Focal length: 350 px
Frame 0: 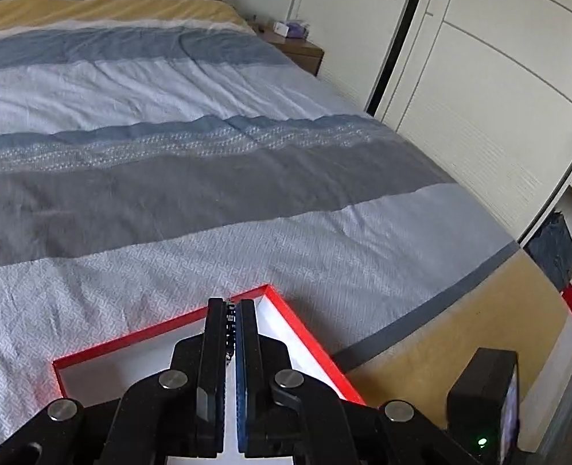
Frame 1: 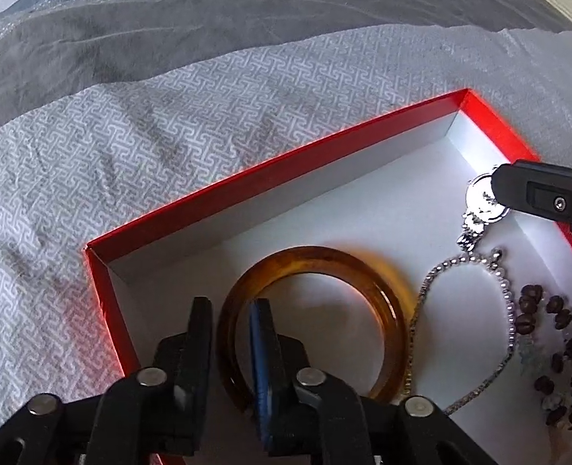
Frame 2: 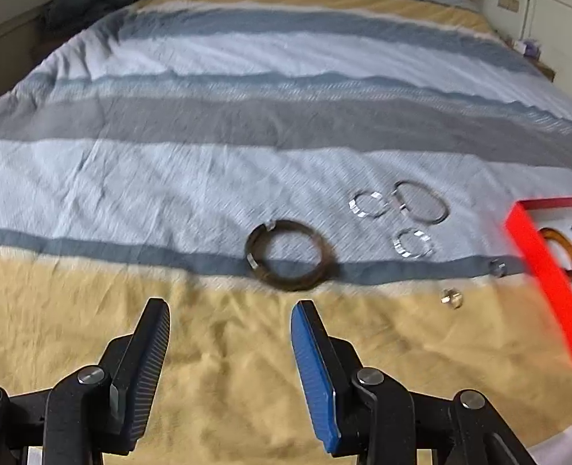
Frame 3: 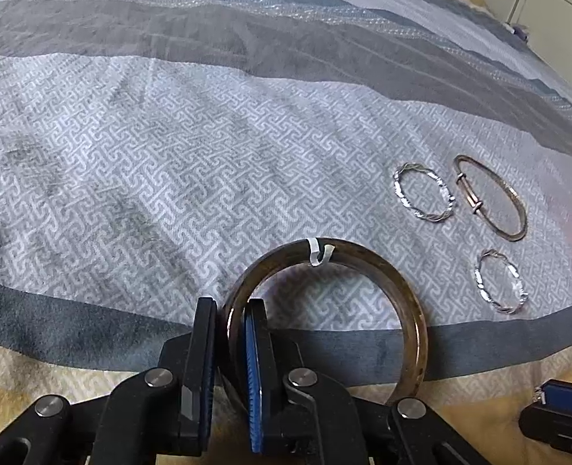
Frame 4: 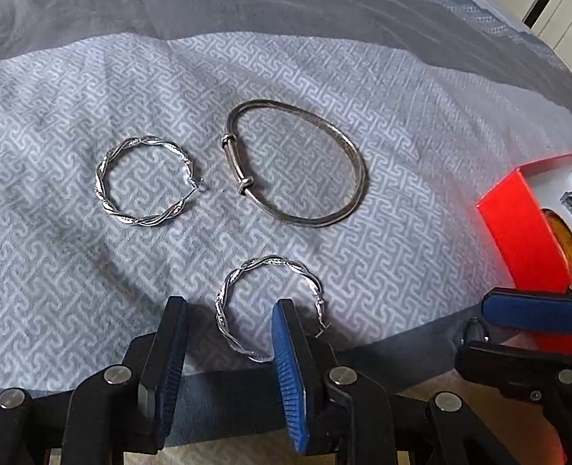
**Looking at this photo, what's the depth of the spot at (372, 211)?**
About 155mm from the camera.

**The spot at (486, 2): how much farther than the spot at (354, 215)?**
The spot at (486, 2) is 443mm farther back.

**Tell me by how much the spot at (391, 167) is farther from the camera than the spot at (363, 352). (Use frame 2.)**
The gap is 167mm.

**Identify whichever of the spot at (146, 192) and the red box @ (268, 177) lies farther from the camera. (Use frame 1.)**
The spot at (146, 192) is farther.

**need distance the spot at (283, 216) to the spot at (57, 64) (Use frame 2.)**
Straight line: 681mm.

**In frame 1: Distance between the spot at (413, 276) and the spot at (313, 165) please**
Roughly 67mm in a straight line.

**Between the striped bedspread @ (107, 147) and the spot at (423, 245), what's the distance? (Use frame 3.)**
Looks like 158mm.

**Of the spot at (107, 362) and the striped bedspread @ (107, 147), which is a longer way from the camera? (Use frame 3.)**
The striped bedspread @ (107, 147) is more distant.

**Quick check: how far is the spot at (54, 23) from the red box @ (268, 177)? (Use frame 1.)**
Around 270mm, point to point.

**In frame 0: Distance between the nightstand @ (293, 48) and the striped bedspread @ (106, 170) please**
1515mm

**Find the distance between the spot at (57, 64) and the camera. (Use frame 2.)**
Depth: 616mm.

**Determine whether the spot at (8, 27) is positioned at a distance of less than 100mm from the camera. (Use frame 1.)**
nope

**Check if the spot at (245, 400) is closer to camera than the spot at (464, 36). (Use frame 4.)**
yep

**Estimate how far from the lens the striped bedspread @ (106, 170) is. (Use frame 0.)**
It's about 414mm away.

